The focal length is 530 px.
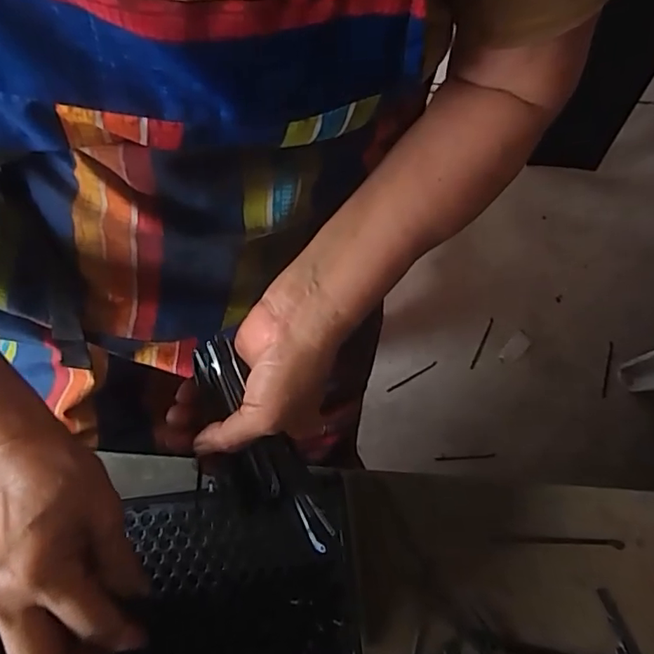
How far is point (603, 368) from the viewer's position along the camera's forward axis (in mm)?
985

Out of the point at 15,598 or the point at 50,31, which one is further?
the point at 15,598

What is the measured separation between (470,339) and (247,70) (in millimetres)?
845

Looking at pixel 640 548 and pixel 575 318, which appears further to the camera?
pixel 575 318

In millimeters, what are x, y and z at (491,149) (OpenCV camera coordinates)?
(102, -110, 326)

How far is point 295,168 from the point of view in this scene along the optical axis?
0.321 metres

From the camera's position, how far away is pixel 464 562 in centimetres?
44.8

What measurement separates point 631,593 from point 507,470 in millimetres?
495

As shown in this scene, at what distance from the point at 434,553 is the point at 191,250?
324 mm

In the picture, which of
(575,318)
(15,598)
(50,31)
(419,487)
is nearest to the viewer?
(50,31)

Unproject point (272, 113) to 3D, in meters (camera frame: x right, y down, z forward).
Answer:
(-0.025, -0.099, 0.243)

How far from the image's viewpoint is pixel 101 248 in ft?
1.087

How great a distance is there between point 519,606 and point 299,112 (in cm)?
41.9

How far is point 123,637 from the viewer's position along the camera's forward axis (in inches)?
11.09

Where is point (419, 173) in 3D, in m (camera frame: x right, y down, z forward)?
(0.058, -0.095, 0.327)

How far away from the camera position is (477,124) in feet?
1.064

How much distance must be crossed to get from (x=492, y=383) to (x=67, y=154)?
0.846 meters

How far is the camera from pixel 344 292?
0.322 meters

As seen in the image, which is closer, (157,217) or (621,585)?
(157,217)

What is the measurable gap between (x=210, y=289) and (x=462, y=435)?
2.319 ft

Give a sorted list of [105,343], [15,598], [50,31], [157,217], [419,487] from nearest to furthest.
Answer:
[50,31]
[15,598]
[157,217]
[105,343]
[419,487]

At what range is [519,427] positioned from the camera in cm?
94.8

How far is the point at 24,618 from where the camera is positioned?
256 mm
